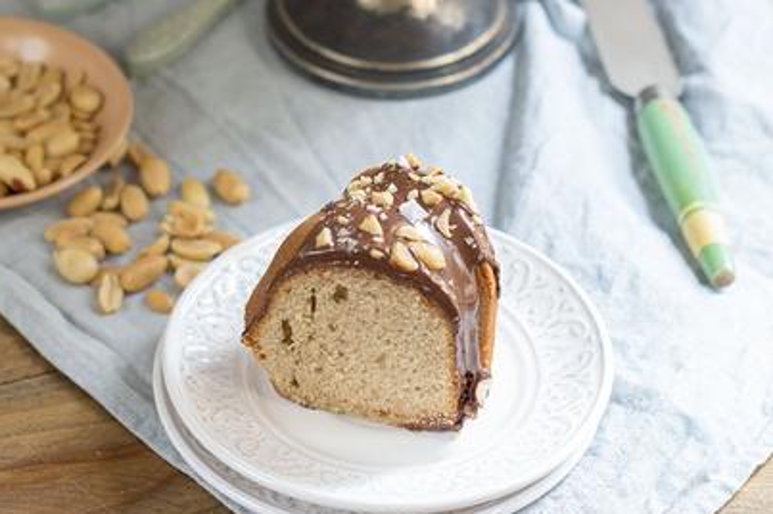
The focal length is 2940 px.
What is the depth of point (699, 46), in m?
1.365
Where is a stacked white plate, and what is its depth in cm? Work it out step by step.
Location: (369, 453)
Endpoints: (162, 419), (607, 403)
Size in the image = √((607 - 162)² + (419 - 403)²) = 445 px
Actual size ≈ 17.2 cm
Distance from the camera = focal length × actual size / size in the image = 2940 × 17.2 / 445 = 113.6 cm
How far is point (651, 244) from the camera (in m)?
1.248
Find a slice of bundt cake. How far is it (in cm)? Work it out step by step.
Location: (382, 302)
Endpoints: (328, 409), (445, 175)
Size in the image = √((445 - 328)² + (409 - 175)²) = 262 px
Actual size ≈ 10.0 cm
Distance from the camera = focal length × actual size / size in the image = 2940 × 10.0 / 262 = 112.2 cm
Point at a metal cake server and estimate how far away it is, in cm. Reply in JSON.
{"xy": [645, 77], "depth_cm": 133.9}
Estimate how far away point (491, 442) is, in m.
1.135
